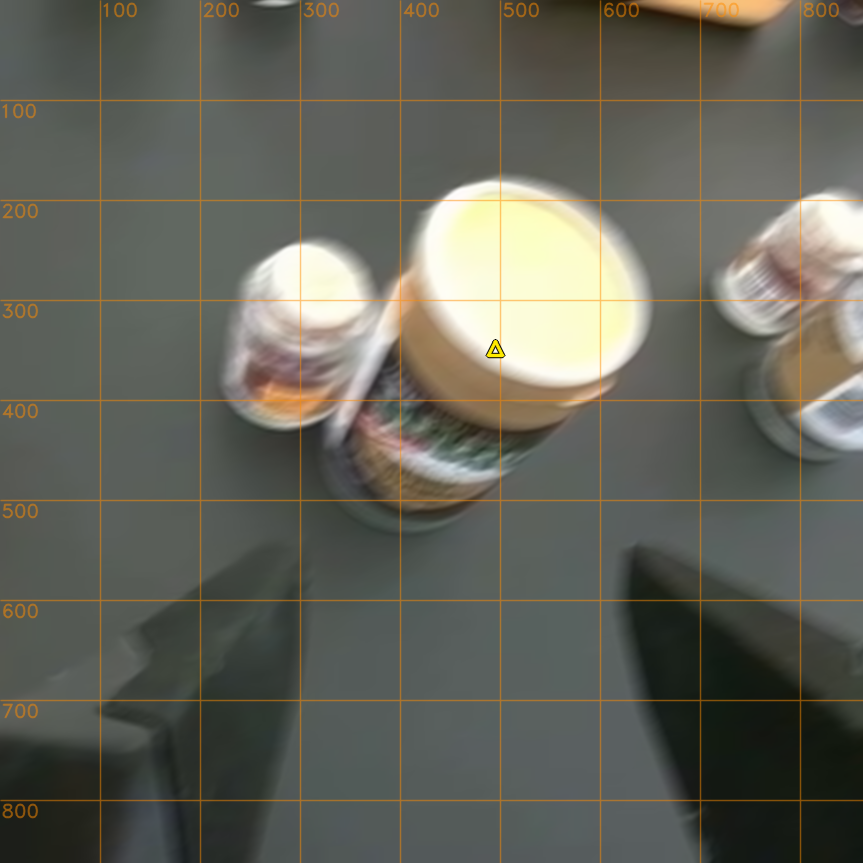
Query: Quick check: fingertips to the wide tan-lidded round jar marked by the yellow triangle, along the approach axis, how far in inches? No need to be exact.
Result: Around 3 in
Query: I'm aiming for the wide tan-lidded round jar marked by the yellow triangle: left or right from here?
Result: Right
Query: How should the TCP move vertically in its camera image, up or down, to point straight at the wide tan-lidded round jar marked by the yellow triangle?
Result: Up
